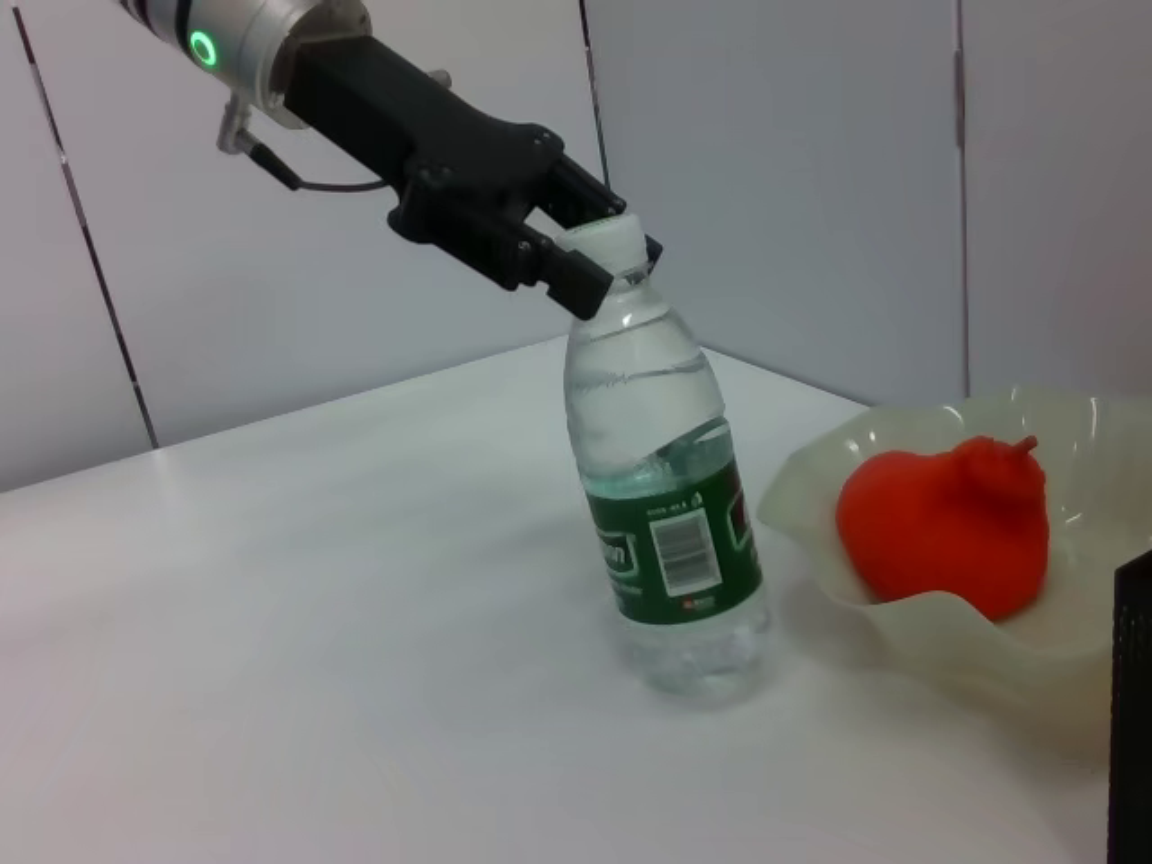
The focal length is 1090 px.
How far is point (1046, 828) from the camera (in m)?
0.348
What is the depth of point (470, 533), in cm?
60.6
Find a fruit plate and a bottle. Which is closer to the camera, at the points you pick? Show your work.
Fruit plate: at (1046, 657), depth ≈ 36.0 cm
Bottle: at (650, 432), depth ≈ 41.3 cm
Compare the depths: 36.0 < 41.3
Closer to the camera: fruit plate
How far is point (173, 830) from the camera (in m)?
0.407
